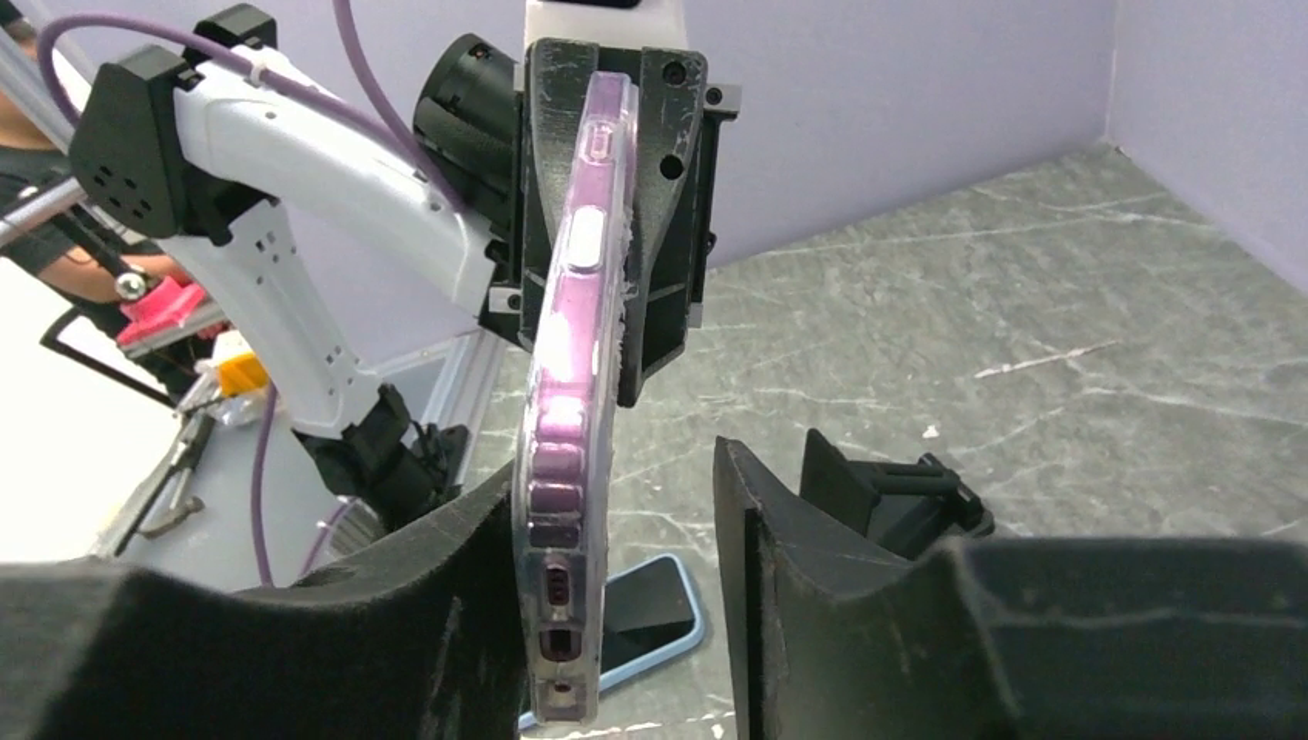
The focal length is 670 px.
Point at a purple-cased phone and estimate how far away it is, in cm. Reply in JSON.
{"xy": [565, 440], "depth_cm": 8.1}
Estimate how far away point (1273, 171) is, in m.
0.49
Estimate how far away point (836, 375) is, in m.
0.58
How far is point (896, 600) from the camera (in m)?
0.04
